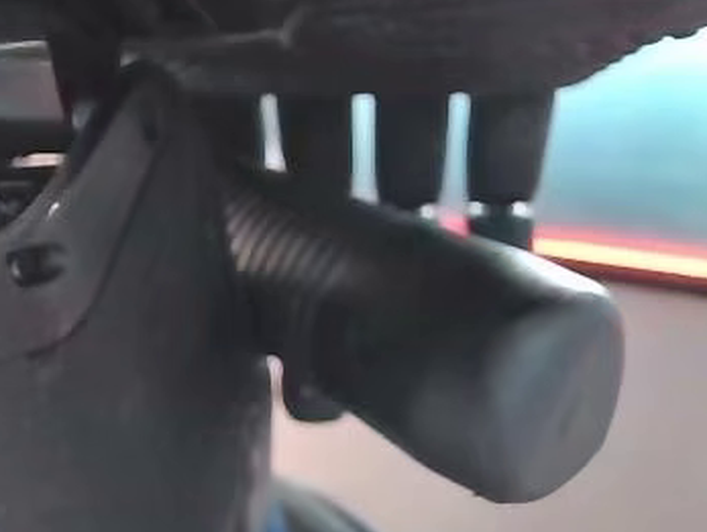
(1) Checking: how far is pixel (280, 312) from my camera right now, in cm?
Solution: about 8.9 cm
(2) Checking: how far is pixel (176, 376) from my camera right now, in cm?
Solution: about 7.1 cm
(3) For this image, determine the depth of pixel (502, 125). (in cm)
Solution: about 11.7 cm
